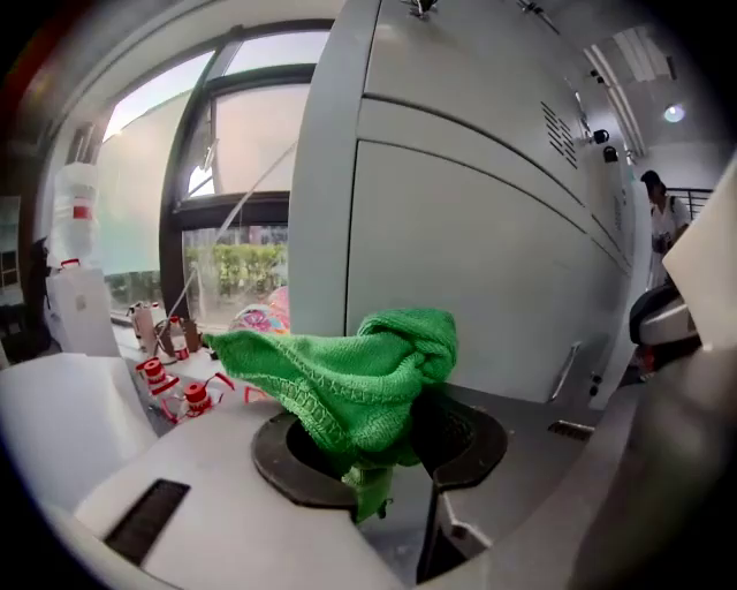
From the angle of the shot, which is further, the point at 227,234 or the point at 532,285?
the point at 227,234

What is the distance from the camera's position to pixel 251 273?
2.525 ft

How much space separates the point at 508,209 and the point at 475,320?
3.07 inches

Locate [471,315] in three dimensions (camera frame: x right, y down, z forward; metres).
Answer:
(0.063, 0.013, 0.101)

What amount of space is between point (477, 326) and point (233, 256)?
1.027m

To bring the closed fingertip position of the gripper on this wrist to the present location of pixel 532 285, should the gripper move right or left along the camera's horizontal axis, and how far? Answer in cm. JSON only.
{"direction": "right", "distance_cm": 11.2}

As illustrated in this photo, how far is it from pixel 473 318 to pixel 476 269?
31 mm

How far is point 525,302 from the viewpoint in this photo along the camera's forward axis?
10.4cm

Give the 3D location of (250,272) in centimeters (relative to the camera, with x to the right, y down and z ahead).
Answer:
(-60.8, -10.8, 76.8)

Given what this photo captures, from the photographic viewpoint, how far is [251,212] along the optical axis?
663 millimetres

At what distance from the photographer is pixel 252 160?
0.673 m

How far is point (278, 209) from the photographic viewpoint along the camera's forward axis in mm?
668

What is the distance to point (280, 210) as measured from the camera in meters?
0.671

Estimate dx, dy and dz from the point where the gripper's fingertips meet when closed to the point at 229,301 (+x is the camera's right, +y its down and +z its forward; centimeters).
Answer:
(-78.6, -1.4, 69.0)

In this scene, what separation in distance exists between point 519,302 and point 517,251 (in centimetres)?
3.6

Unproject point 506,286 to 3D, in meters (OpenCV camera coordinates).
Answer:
(0.090, -0.005, 0.100)

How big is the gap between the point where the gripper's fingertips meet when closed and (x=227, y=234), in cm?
101.1

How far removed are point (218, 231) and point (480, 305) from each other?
43.18 inches

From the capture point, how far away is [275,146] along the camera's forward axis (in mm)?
670

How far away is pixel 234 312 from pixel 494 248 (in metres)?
1.110

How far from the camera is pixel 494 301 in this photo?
0.101 metres

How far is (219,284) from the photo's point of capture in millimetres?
775

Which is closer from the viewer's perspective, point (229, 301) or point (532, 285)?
point (532, 285)
